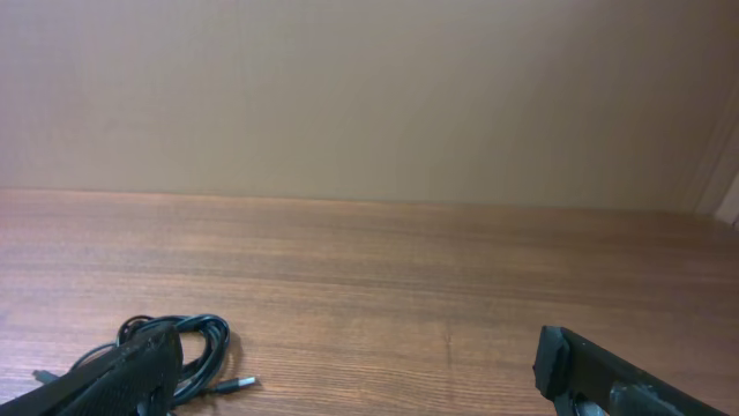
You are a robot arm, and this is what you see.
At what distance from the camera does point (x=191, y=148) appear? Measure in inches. 24.4 inches
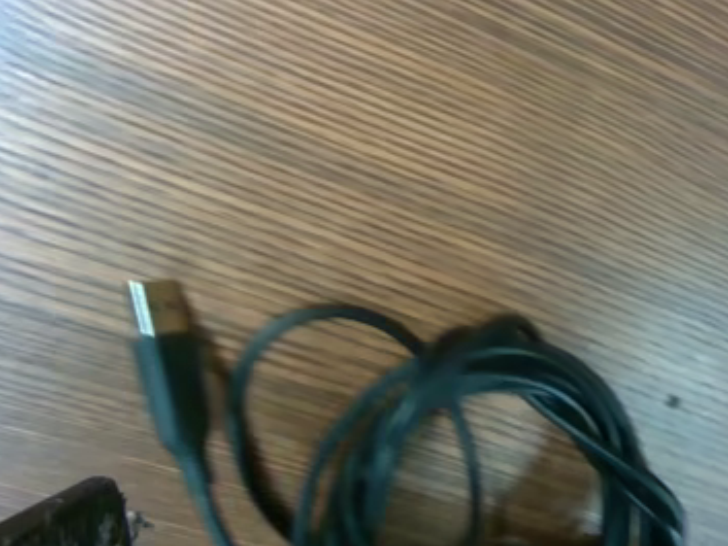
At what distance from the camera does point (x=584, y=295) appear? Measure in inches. 7.0 inches
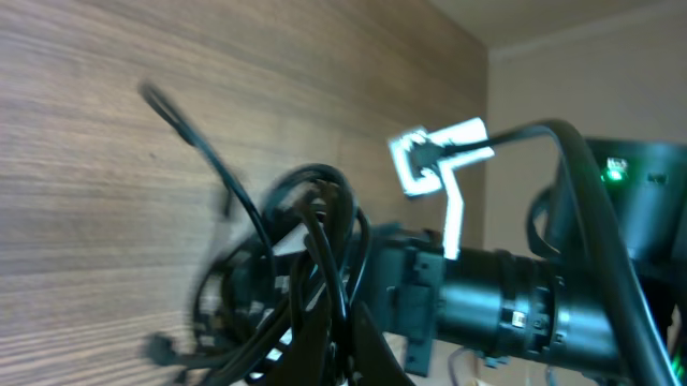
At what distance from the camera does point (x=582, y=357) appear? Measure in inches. 6.9 inches
